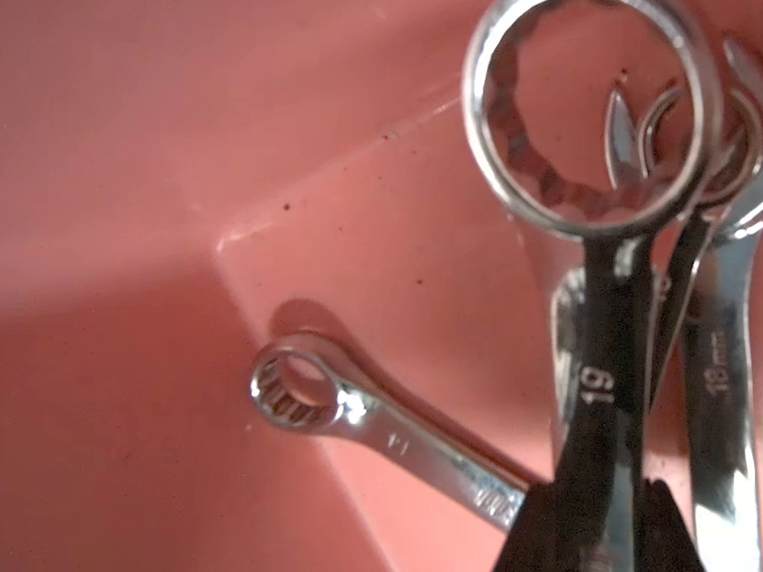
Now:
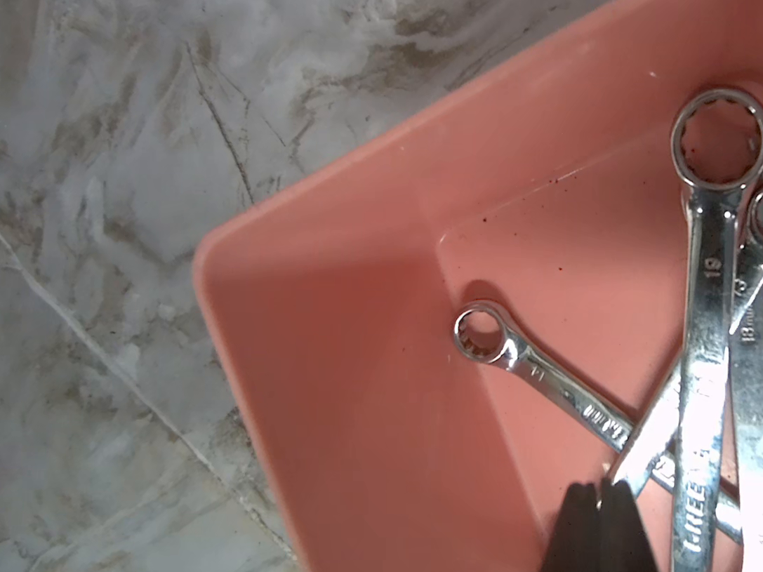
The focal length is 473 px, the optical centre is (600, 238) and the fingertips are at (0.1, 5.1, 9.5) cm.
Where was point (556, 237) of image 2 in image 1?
[404, 226]
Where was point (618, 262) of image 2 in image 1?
[508, 262]
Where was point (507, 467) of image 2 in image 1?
out of view
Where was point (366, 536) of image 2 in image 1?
out of view
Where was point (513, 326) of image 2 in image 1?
[352, 374]
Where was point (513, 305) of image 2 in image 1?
[352, 337]
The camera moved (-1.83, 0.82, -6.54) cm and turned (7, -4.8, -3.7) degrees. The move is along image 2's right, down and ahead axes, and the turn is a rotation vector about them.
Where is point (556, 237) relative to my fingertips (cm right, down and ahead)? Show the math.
In image 1: (404, 226)
Lens distortion: small
Without the rotation = (404, 226) rotated by (-7, 4.8, 3.7) degrees = (448, 272)
Parallax in x = 448 − 556 = -108 px
Pixels from centre = 448 − 600 = -152 px
Depth = (focal length × move right − pixels from centre × move ahead) / parallax = (473 × (-1.83) − (-152) × (-6.54)) / (-108) = (-865.59 − 994.08) / (-108) = -1859.67 / (-108) = 17.2 cm
Right of the camera = (x − centre x) × depth / focal length = (556 − 600) × 17.2 / 473 = -1.6 cm
Down from the camera = (y − centre y) × depth / focal length = (237 − 238) × 17.2 / 473 = 0.0 cm
From the fingertips = (right, down, depth) − fingertips = (-1.6, 0.0, 17.2) − (0.1, 5.1, 9.5) = (-1.7, -5.1, 7.7) cm
Between the fingers? no
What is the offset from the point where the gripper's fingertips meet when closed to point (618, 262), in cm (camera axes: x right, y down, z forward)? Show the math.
In image 1: (508, 262)
Lens distortion: small
Without the rotation = (508, 262) rotated by (-7, 4.8, 3.7) degrees = (544, 315)
Parallax in x = 544 − 618 = -74 px
Pixels from centre = 544 − 600 = -56 px
Depth = (focal length × move right − pixels from centre × move ahead) / parallax = (473 × (-1.83) − (-56) × (-6.54)) / (-74) = (-865.59 − 366.24) / (-74) = -1231.83 / (-74) = 16.6 cm
Right of the camera = (x − centre x) × depth / focal length = (618 − 600) × 16.6 / 473 = 0.6 cm
Down from the camera = (y − centre y) × depth / focal length = (262 − 238) × 16.6 / 473 = 0.8 cm
From the fingertips = (right, down, depth) − fingertips = (0.6, 0.8, 16.6) − (0.1, 5.1, 9.5) = (0.5, -4.3, 7.1) cm
Between the fingers? no
